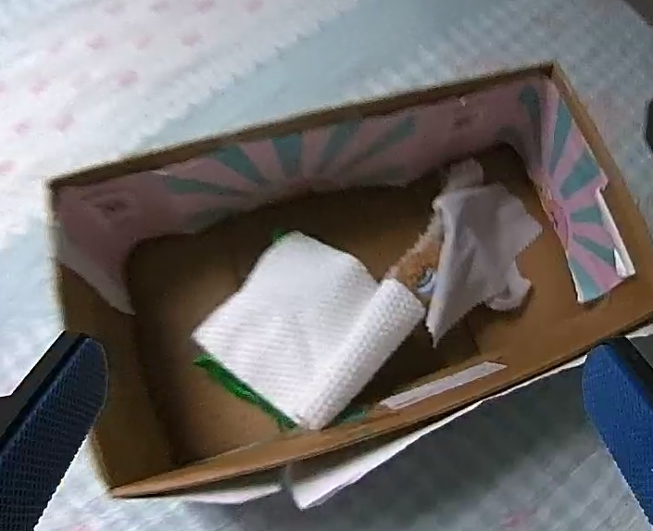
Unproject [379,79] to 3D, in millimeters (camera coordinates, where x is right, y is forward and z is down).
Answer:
(39, 400, -136)

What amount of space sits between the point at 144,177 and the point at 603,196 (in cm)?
25.7

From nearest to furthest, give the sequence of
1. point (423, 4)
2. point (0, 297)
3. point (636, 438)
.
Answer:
point (636, 438)
point (0, 297)
point (423, 4)

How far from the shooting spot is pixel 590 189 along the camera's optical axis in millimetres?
307

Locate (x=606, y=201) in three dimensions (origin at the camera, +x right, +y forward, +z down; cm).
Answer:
(15.8, 29.3, -3.3)

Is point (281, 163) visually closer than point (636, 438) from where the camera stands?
No

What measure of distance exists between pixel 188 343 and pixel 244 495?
0.407 feet

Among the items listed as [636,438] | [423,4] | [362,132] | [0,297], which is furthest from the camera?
[423,4]

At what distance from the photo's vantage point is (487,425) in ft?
1.16

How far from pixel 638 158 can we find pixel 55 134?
45.1cm

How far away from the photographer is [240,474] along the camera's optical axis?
254 mm

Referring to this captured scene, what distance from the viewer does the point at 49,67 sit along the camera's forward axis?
39.4cm

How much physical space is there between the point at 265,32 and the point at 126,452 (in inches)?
12.21

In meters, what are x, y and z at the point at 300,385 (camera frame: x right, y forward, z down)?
(-0.015, 0.315, 0.068)

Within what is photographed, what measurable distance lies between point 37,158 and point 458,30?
34.3cm

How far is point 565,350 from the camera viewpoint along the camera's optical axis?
0.914 feet

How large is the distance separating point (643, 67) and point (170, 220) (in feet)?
1.36

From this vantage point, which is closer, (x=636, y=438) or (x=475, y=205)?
(x=636, y=438)

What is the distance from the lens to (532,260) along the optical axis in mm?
365

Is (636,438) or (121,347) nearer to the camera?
(636,438)

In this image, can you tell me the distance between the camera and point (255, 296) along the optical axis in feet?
1.08

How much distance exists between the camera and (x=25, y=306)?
0.36 m

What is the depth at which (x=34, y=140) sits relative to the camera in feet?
1.25
